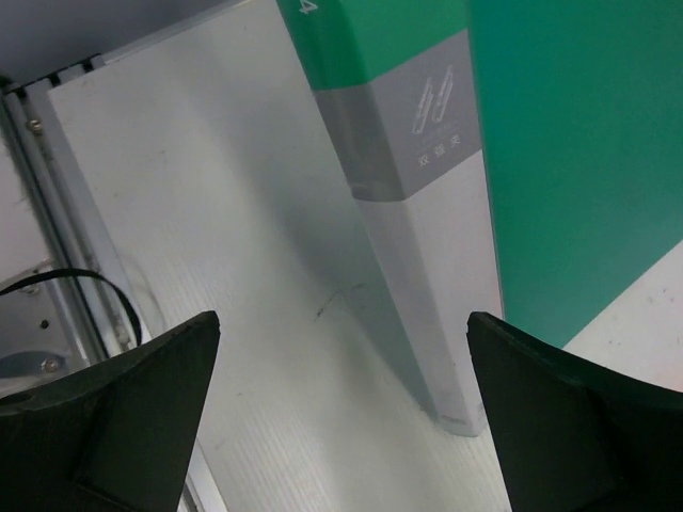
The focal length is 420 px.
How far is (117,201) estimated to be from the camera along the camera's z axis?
0.32m

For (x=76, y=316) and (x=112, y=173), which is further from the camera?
(x=112, y=173)

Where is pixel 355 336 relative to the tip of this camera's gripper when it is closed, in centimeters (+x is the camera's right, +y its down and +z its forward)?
(0.8, 3.2, 15.0)

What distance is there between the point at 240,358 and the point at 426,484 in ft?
0.50

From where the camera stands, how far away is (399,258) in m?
0.16

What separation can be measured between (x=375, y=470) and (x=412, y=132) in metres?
0.23

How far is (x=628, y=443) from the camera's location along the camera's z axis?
66 mm

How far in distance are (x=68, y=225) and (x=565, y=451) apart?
34.1cm

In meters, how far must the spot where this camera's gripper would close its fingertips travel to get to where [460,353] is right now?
0.08

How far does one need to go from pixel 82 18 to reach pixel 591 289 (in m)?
0.44

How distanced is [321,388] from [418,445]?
7.6 centimetres

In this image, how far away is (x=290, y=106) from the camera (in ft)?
1.10

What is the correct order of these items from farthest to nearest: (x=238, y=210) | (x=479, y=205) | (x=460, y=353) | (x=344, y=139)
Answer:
1. (x=238, y=210)
2. (x=460, y=353)
3. (x=479, y=205)
4. (x=344, y=139)

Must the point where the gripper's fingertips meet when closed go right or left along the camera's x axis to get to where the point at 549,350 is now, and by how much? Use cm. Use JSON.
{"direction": "right", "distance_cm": 5.3}

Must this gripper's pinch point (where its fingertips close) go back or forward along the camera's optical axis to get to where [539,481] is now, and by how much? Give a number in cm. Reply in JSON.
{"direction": "back", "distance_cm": 5.2}

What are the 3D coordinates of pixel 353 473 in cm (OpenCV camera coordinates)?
(0.5, 14.4, 28.0)

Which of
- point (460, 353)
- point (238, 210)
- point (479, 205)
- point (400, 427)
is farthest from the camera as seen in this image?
point (238, 210)

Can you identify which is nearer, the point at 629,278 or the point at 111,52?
the point at 629,278

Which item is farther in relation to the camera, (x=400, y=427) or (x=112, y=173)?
(x=112, y=173)

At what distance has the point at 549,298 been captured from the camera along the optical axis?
0.790ft

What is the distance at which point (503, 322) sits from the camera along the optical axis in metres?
0.13

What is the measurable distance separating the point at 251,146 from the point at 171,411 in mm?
255

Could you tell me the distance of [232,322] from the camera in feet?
0.98

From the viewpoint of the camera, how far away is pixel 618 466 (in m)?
0.07

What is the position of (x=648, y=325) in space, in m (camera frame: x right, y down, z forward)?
(0.218, 0.049, 0.301)

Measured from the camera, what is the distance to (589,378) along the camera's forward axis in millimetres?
85

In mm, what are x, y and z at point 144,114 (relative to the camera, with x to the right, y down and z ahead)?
(-162, -116, 334)
